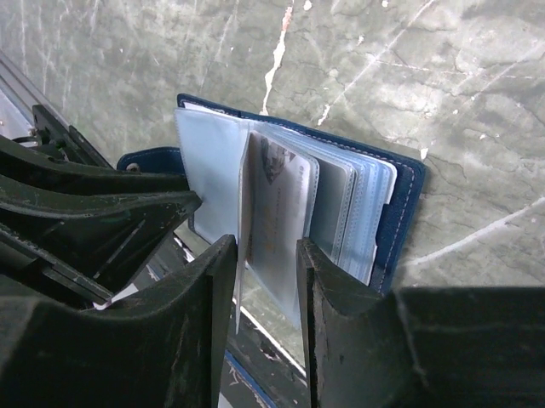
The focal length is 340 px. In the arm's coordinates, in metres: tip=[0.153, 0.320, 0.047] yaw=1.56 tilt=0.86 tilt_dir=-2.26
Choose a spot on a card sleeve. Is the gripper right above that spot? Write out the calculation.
Card sleeve: pixel (277, 221)
Spot straight below the gripper: (295, 227)
Offset right in the picture ≈ -0.014 m
Offset up in the picture ≈ -0.002 m
Picture right, in the arm's axes = (cos(yaw), sin(yaw)) = (cos(1.56), sin(1.56)) = (0.011, 1.000)
Picture up, in the arm's axes = (-sin(yaw), cos(yaw)) = (-1.000, 0.011)
Move = offset right * picture right + offset up * picture up = -0.014 * (0.011, 1.000) + (-0.002) * (-1.000, 0.011) = (0.002, -0.014) m
Target = tip + move = (0.153, 0.320) + (0.002, -0.014) = (0.155, 0.306) m
Distance to move = sqrt(0.002^2 + (-0.014)^2) = 0.014 m
Lined up (within 0.02 m)? 0.014 < 0.02, so yes
